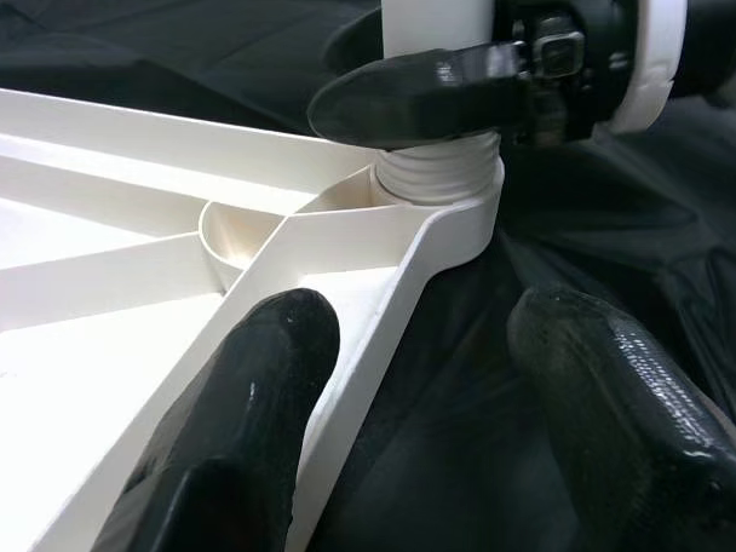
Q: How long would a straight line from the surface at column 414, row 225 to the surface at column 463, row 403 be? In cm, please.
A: 6.5 cm
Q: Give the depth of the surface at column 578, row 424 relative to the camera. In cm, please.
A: 7.2 cm
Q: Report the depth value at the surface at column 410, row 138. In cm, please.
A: 14.8 cm
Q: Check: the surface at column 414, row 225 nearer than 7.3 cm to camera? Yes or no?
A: no
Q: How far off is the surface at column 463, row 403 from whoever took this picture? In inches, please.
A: 6.5 in
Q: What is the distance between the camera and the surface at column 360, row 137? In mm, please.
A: 157 mm
